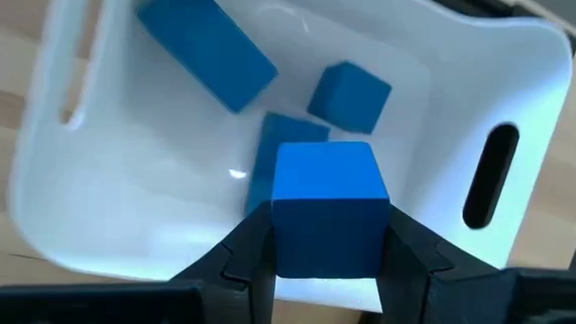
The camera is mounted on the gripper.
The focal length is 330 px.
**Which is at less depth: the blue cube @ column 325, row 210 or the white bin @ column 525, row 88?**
the blue cube

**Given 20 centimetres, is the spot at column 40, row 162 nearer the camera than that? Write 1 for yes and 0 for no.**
1

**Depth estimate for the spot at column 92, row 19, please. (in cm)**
16.5 centimetres

